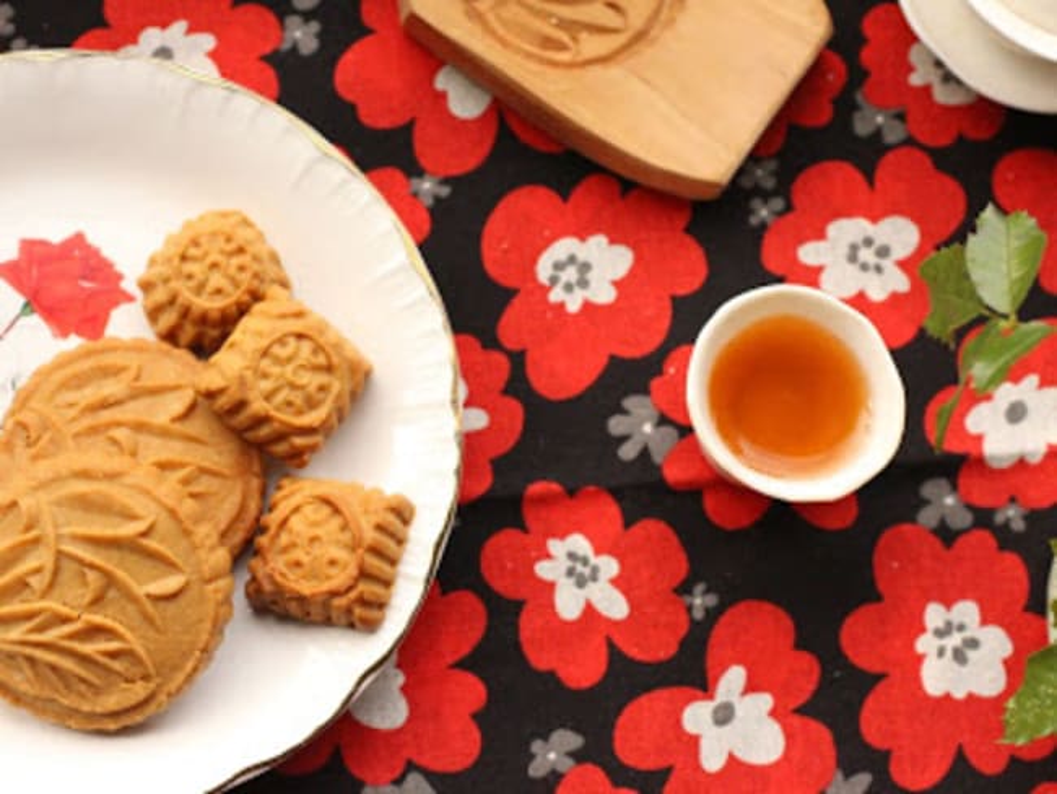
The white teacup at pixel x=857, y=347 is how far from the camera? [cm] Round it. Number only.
59

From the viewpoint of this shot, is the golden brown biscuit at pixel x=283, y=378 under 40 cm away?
nope

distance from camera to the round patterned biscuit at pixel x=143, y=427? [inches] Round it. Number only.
22

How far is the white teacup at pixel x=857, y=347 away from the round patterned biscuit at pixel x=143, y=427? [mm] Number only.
187

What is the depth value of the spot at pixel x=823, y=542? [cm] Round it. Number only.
60

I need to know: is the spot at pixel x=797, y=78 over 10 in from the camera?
yep

